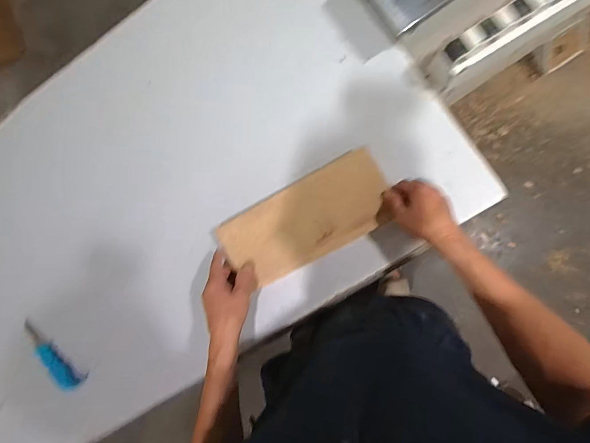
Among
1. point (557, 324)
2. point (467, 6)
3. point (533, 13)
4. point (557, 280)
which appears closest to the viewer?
point (557, 324)

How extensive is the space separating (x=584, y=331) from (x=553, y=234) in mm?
396

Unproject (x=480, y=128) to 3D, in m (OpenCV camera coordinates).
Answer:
(0.796, -0.401, 1.444)

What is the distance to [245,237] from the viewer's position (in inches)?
23.17

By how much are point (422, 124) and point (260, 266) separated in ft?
1.229

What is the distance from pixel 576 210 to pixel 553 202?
87 mm

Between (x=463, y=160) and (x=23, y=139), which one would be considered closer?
(x=463, y=160)

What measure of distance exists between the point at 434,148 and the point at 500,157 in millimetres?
1097

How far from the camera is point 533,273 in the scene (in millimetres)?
1346

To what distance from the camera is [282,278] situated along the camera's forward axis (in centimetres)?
58.9

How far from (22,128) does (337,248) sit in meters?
0.729

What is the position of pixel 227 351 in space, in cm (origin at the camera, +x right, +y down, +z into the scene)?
(-9.7, 18.6, 48.2)

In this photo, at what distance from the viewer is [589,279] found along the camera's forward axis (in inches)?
53.52

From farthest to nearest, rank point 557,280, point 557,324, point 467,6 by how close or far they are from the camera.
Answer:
point 557,280
point 467,6
point 557,324

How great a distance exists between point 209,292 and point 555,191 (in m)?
1.500

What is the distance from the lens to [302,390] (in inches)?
16.92

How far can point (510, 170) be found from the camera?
54.11 inches

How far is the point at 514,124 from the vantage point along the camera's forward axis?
4.572ft

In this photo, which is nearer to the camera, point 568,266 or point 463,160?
point 463,160

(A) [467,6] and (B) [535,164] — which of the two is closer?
(A) [467,6]

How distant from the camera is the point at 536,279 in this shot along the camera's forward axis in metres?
1.343

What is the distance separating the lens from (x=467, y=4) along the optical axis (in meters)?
0.671

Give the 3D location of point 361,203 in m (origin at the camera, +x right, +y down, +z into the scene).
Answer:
(0.110, -0.030, 0.556)
